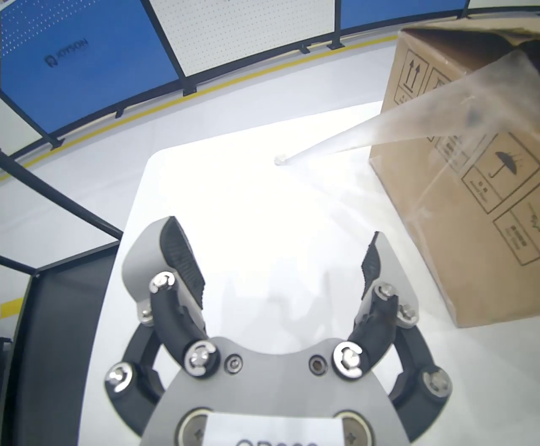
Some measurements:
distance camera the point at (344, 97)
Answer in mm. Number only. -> 1440
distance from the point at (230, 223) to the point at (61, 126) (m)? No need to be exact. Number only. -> 2.65
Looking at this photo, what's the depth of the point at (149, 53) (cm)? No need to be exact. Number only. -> 158
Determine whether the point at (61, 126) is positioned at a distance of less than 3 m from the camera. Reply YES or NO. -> YES
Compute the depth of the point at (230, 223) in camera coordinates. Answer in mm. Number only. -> 291
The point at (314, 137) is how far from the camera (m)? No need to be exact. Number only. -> 0.35
